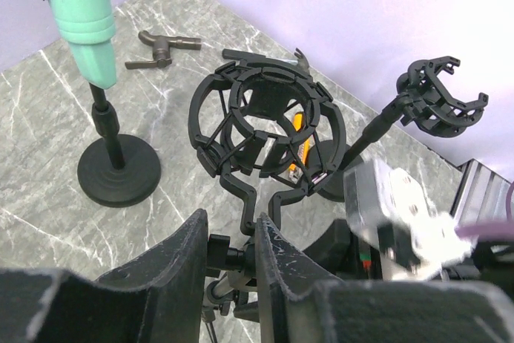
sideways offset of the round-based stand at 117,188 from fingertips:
17 centimeters left
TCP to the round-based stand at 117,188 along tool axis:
18 centimeters
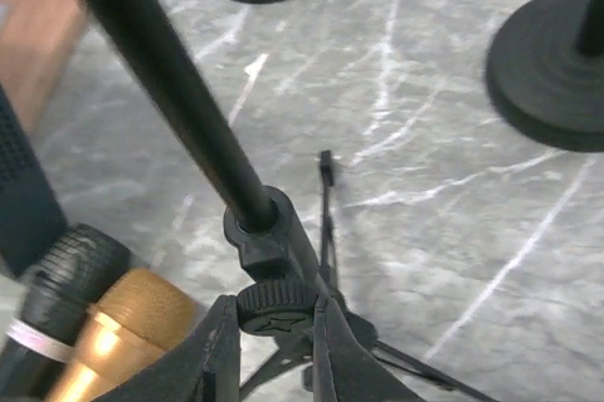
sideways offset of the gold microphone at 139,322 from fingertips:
7 centimeters left
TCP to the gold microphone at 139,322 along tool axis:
6 centimeters
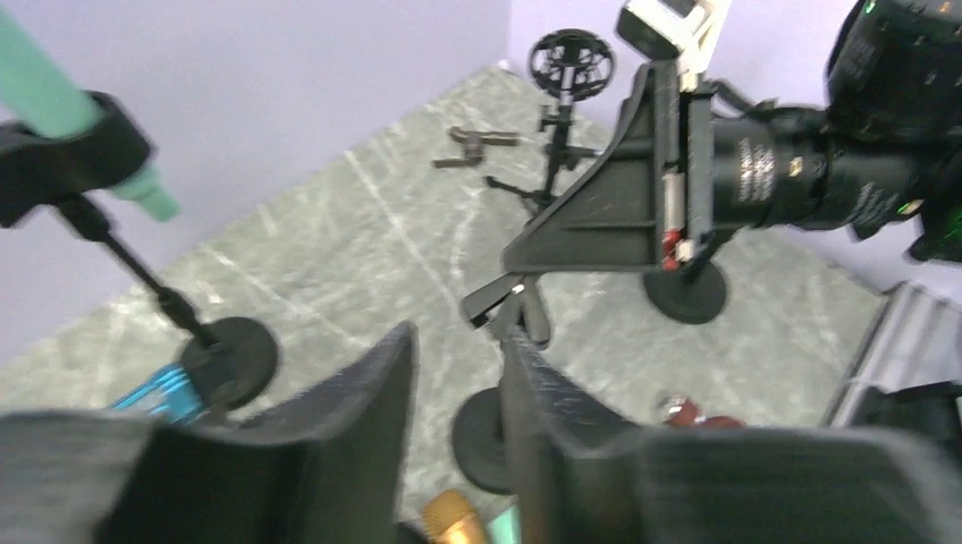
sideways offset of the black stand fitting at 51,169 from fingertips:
24 centimeters left
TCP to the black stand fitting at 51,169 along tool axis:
14 centimeters
